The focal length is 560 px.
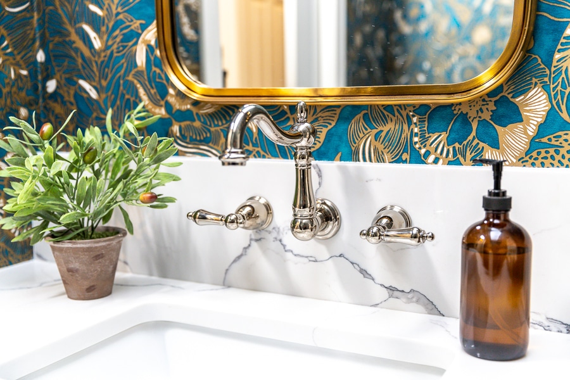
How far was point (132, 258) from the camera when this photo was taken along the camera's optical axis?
113cm

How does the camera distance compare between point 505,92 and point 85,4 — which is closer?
point 505,92

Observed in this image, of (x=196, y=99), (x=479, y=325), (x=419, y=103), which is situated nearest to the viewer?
(x=479, y=325)

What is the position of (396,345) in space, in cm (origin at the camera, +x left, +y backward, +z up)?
(-16, -79, -22)

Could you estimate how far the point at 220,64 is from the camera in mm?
1007

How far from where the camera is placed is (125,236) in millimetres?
1058

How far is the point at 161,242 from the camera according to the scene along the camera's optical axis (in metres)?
1.09

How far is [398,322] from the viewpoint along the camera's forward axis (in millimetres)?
849

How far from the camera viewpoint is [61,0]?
3.83 feet

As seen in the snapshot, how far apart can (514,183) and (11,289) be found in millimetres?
903

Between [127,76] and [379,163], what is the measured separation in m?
0.54

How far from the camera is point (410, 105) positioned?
87cm

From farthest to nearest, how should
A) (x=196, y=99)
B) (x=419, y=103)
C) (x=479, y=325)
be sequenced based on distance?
(x=196, y=99) > (x=419, y=103) > (x=479, y=325)

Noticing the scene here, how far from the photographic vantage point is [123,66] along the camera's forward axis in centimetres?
111

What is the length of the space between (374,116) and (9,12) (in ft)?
2.55

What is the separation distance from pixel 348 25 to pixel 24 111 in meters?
0.72

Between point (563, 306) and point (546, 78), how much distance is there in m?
0.32

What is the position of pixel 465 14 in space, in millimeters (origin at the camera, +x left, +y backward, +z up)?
(-262, -806, 255)

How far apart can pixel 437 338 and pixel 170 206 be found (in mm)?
555

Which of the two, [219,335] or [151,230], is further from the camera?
[151,230]

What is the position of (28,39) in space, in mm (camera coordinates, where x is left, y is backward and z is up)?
(541, -1174, 318)

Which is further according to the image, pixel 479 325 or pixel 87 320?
pixel 87 320

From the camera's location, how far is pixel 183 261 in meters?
1.08
